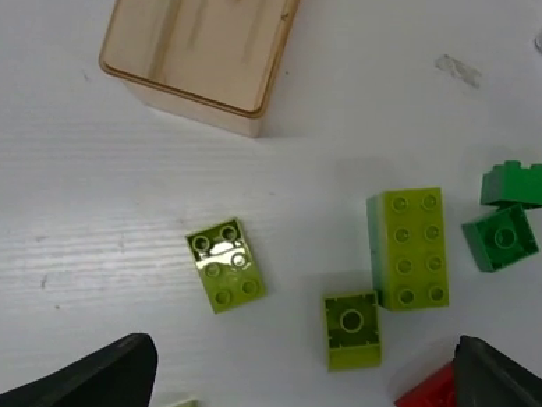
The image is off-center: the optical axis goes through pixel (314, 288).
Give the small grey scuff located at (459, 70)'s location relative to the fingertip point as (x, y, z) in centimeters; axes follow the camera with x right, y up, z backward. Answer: 9.4, 14.9, -18.2
